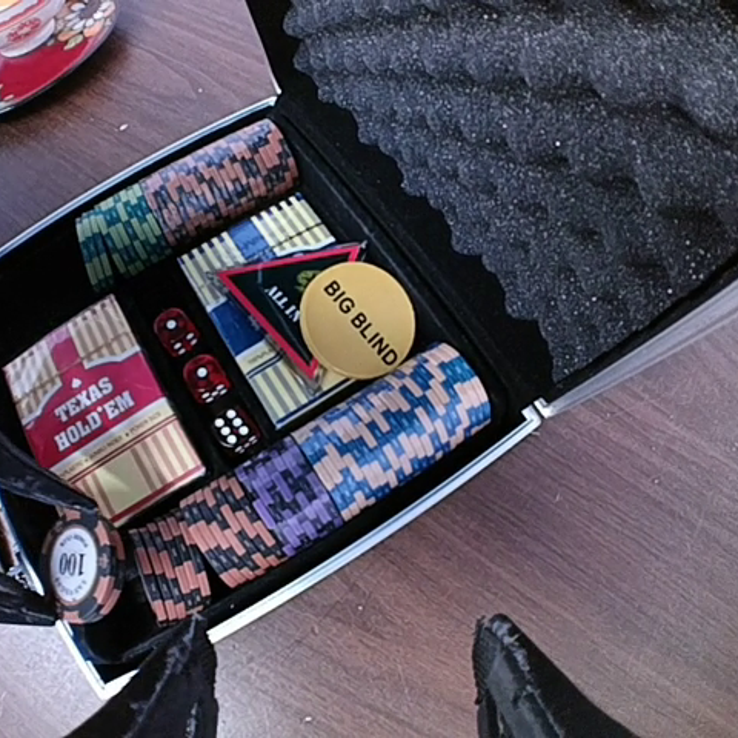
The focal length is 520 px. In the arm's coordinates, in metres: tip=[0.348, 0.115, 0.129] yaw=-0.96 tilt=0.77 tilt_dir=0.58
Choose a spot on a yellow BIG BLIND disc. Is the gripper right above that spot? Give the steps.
Yellow BIG BLIND disc: pixel (355, 311)
Going straight down, the gripper lands at: (337, 597)
Offset right in the image ≈ 0.008 m
Offset up in the image ≈ 0.109 m
Image right, in the arm's axes = (cos(yaw), sin(yaw)) = (cos(-0.96), sin(-0.96)) = (0.574, -0.819)
Image up, in the arm's axes = (-sin(yaw), cos(yaw)) = (0.819, 0.574)
Move = offset right * image right + offset up * image up = 0.008 * (0.574, -0.819) + 0.109 * (0.819, 0.574) = (0.094, 0.056) m
New position = tip + move = (0.348, 0.115) + (0.094, 0.056) = (0.442, 0.171) m
Distance to move = sqrt(0.094^2 + 0.056^2) = 0.109 m
Lined up (within 0.02 m)? 0.109 >= 0.02, so no
